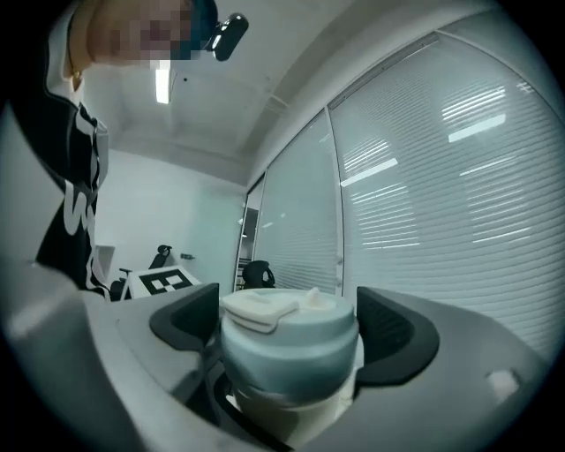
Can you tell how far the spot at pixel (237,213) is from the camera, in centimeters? About 234.2 centimeters.
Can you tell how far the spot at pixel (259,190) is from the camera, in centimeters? About 215.7 centimeters.
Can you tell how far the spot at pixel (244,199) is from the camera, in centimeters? About 246.2 centimeters.
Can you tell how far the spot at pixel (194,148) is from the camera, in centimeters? About 205.0 centimeters.
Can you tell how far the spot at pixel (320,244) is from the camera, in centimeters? About 68.4 centimeters.
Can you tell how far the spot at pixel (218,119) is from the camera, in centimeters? About 189.7 centimeters.
